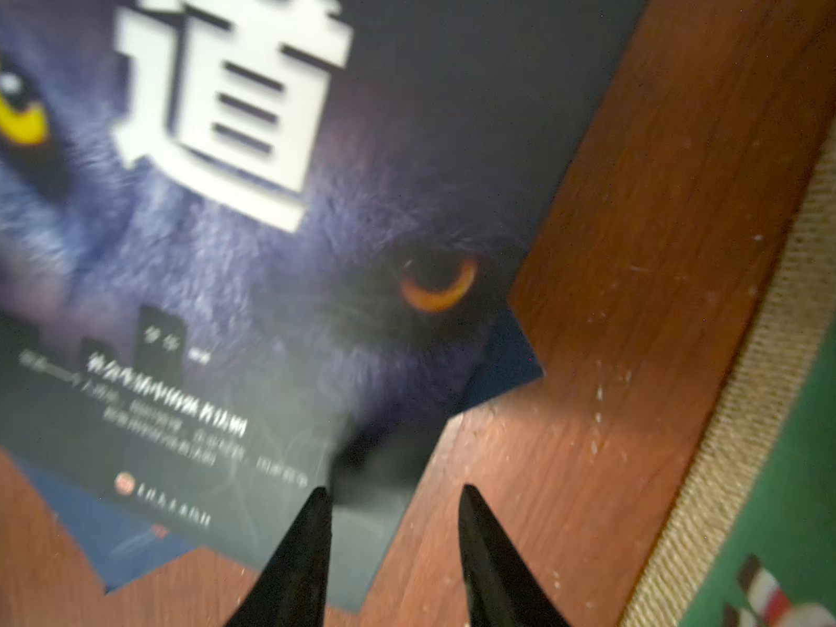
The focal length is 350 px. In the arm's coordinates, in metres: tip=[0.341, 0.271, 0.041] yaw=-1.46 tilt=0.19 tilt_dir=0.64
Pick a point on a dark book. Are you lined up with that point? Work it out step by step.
Dark book: at (245, 194)
Where the gripper would land: (406, 500)
Gap right in the picture ~ -0.035 m
Gap up in the picture ~ 0.075 m
Picture right, in the arm's axes = (cos(yaw), sin(yaw)) = (cos(-1.46), sin(-1.46)) = (0.111, -0.994)
Picture up, in the arm's axes = (-sin(yaw), cos(yaw)) = (0.994, 0.111)
Move = gap right * picture right + gap up * picture up = -0.035 * (0.111, -0.994) + 0.075 * (0.994, 0.111) = (0.071, 0.043) m
New position = tip + move = (0.341, 0.271) + (0.071, 0.043) = (0.412, 0.314) m
Distance to move = sqrt(0.071**2 + 0.043**2) = 0.083 m
Lined up (within 0.02 m)? 0.083 >= 0.02, so no
